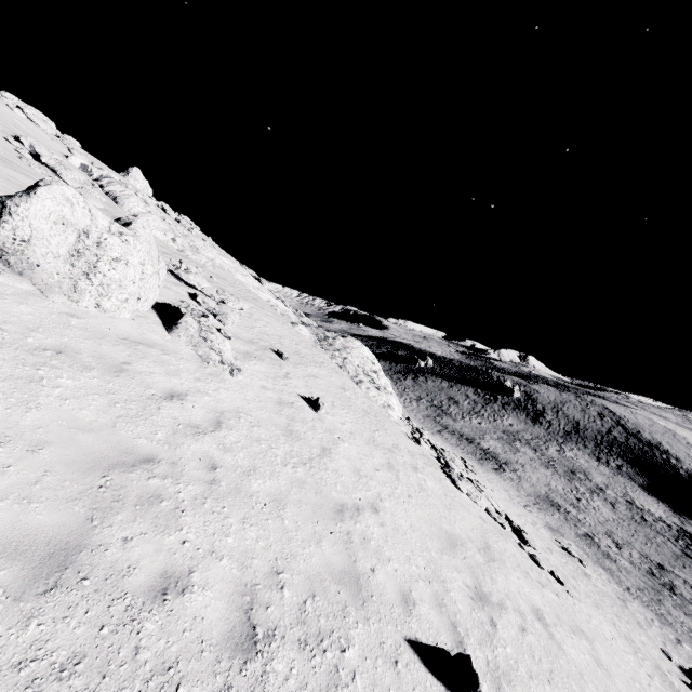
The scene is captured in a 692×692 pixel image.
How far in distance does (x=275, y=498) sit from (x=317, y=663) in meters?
2.68

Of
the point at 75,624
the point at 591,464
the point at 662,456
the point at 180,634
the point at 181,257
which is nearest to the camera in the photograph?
the point at 75,624

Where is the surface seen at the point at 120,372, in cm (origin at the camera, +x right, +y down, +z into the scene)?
(-458, 54, 704)

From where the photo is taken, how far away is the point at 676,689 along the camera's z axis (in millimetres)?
13109

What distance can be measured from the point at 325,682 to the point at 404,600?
8.26 feet

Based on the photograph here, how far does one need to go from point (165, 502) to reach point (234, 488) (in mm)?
1288

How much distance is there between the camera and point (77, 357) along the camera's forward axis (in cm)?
660

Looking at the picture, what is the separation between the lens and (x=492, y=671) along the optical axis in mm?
5949

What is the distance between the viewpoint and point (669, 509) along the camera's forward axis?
1959 inches

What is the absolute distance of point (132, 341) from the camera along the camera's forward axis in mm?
8320

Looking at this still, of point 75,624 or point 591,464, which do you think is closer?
point 75,624

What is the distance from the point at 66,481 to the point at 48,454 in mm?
512

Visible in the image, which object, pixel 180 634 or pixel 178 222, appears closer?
pixel 180 634

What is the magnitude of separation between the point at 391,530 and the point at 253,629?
4581mm

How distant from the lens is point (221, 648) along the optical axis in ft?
12.6

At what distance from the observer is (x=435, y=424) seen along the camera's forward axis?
5700 centimetres

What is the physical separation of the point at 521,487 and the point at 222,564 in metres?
44.2

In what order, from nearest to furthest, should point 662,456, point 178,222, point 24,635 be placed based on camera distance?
1. point 24,635
2. point 178,222
3. point 662,456

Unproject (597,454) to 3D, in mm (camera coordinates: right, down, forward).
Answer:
(46205, 19972, 63594)

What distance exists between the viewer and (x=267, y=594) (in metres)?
4.73

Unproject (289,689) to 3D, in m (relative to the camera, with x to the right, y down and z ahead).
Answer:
(-0.63, 3.82, 3.85)

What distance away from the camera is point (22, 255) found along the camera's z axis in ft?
24.4
